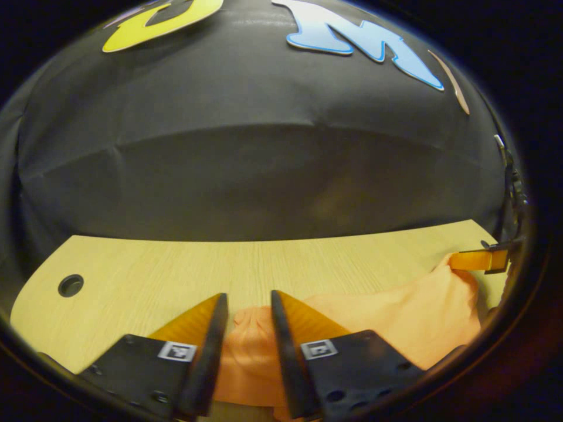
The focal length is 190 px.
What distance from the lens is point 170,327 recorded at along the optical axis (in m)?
0.07

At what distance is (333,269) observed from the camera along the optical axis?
24.5cm

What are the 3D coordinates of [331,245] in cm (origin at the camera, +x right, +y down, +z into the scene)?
(8.5, 6.4, 30.0)

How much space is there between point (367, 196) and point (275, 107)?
0.709ft

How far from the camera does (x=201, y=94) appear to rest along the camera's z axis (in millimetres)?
202

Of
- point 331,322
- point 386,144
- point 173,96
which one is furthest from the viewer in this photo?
point 386,144

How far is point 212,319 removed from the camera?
3.52 inches

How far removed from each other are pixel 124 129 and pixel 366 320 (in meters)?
0.45

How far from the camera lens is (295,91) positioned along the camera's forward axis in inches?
8.64

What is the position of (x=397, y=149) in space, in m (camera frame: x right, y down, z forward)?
(0.213, -0.123, 0.271)

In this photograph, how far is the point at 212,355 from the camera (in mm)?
55

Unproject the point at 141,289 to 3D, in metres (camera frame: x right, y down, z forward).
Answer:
(-0.171, 0.114, 0.167)

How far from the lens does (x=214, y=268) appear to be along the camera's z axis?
0.23m

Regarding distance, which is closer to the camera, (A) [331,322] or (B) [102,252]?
(A) [331,322]

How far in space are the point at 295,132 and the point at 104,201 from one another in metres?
0.37

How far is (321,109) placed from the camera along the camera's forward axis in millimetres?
235

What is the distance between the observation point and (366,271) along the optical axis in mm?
240

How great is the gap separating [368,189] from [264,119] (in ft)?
0.68

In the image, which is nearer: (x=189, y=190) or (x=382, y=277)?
(x=382, y=277)

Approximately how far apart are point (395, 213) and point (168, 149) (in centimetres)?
41.6

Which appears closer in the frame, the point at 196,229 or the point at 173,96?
the point at 173,96

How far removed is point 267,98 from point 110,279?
370 millimetres

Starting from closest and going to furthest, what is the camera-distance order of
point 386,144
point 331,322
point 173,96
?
1. point 331,322
2. point 173,96
3. point 386,144
